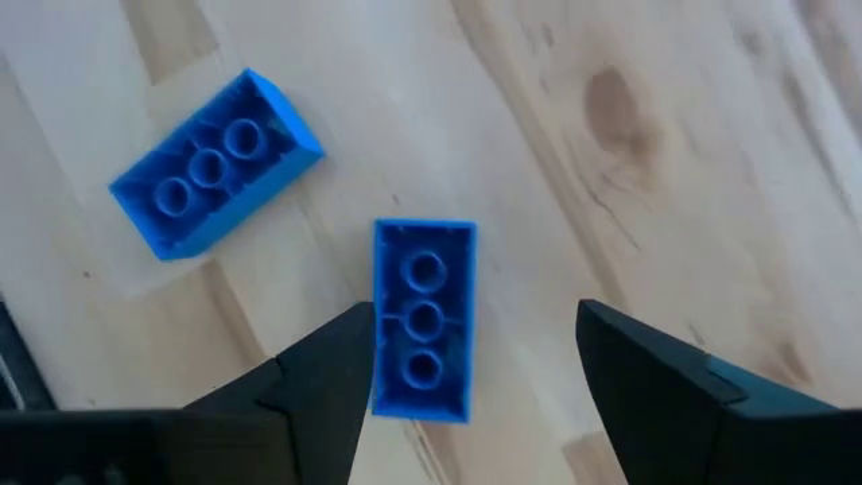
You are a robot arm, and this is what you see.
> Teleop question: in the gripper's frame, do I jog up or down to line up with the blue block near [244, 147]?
up
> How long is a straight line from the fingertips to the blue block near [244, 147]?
9.4 cm
